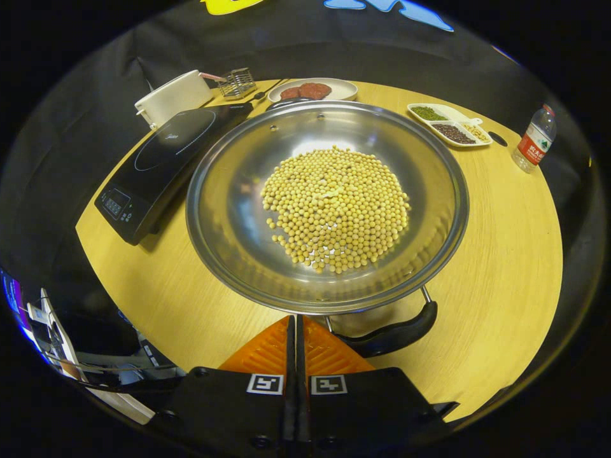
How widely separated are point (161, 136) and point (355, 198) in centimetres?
42.9

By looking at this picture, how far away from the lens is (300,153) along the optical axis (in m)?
0.26

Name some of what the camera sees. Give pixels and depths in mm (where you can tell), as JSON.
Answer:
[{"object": "black induction cooktop", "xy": [163, 162], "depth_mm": 262}, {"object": "wooden table", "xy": [506, 254]}, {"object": "wide steel pot", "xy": [229, 210], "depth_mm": 206}]

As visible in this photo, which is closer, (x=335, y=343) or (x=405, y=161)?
(x=335, y=343)

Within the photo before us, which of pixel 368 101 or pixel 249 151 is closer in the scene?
pixel 249 151

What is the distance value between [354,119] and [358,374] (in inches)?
11.25

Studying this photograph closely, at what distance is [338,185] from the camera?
0.744ft

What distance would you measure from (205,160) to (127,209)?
0.549 feet

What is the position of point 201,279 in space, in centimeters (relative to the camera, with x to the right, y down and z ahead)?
(-12.3, 6.7, 21.2)

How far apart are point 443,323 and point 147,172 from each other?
47.1cm

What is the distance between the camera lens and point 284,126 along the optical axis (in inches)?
9.32

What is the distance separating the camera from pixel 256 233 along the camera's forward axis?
208 millimetres

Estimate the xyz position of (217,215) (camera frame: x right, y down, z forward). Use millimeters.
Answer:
(-89, -16, 192)

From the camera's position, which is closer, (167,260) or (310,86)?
(167,260)

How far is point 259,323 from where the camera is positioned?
0.18 m

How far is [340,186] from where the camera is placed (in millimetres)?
226

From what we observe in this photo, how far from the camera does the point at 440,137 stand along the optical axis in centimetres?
26.7

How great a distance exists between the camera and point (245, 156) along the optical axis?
0.23m
